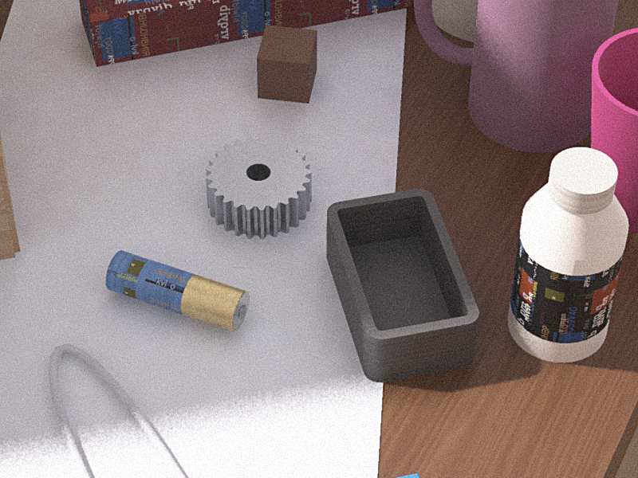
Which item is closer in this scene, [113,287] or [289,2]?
[113,287]

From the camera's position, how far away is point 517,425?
2.517ft

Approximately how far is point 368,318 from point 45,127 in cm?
24.4

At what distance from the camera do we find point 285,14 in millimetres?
952

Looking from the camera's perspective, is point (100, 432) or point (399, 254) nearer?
point (100, 432)

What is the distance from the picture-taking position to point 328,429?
76.4 centimetres

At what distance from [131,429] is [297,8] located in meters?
0.302

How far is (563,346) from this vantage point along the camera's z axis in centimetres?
78.4

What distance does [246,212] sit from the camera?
2.739 ft

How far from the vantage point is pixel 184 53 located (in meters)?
0.948

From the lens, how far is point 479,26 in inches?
34.06

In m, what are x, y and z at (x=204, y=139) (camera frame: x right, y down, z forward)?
(-0.063, -0.055, 0.899)

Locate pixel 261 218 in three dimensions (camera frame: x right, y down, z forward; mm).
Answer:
(-29, -10, 836)

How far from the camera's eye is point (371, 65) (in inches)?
37.06

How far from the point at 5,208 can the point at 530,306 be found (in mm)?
266

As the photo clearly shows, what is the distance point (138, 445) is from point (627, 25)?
16.05 inches

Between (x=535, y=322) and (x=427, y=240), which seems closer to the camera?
(x=535, y=322)

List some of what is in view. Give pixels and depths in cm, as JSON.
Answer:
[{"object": "bottle", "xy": [569, 259], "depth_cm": 73.9}, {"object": "block", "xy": [286, 64], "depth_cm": 90.0}]
